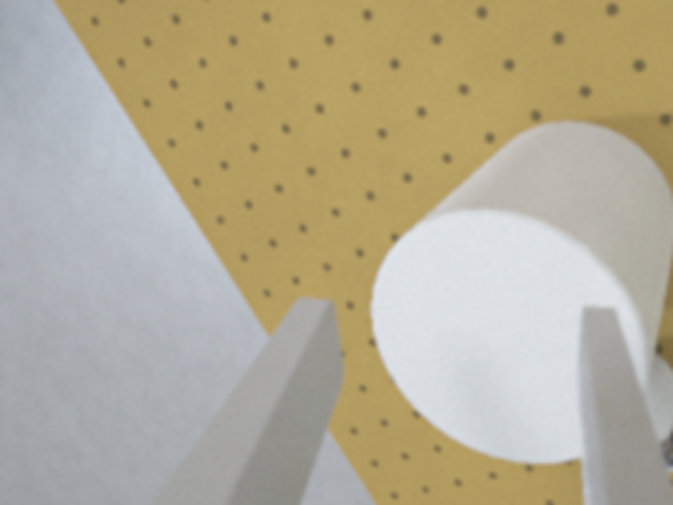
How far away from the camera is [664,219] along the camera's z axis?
0.495ft

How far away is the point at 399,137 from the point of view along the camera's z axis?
0.693 ft

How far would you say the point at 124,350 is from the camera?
4.997 ft

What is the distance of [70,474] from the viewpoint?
73.76 inches

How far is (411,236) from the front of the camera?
135 mm

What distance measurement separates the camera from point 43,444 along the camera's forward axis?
1876mm

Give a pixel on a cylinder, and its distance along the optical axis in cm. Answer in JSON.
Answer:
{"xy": [525, 288], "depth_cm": 12.5}

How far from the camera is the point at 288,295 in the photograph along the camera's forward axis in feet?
0.90

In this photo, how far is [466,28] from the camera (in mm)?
181
